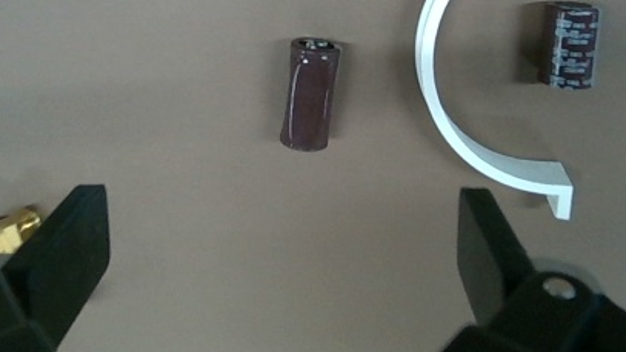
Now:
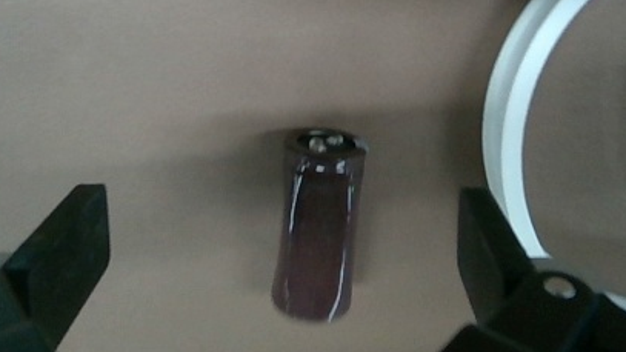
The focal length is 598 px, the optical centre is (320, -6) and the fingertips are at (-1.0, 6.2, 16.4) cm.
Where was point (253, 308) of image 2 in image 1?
[268, 149]
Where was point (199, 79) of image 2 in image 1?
[239, 3]
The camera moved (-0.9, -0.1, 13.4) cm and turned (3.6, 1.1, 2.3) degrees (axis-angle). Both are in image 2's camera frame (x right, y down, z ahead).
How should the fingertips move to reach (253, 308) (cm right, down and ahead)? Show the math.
In image 1: (268, 149)
Lens distortion: small
With the camera's turn undone = (268, 149) rotated by (-3.6, -1.1, -2.3) degrees = (262, 192)
Shift in y = 192 - 308 = -116 px
Pixels from centre = 192 - (-6) = 198 px
Depth = (focal length * move down - pixels from centre * move ahead) / shift = (598 * (-0.1) - 198 * 13.4) / (-116) = (-59.8 - 2653.2) / (-116) = -2713 / (-116) = 23.4 cm
Right of the camera = (x - centre x) * depth / focal length = (253 - 320) * 23.4 / 598 = -2.6 cm
Down from the camera = (y - centre y) * depth / focal length = (308 - (-6)) * 23.4 / 598 = 12.3 cm
From the fingertips = (right, down, depth) - fingertips = (-2.6, 12.3, 23.4) - (-1.0, 6.2, 16.4) = (-1.6, 6.1, 7.0) cm
Between the fingers? no
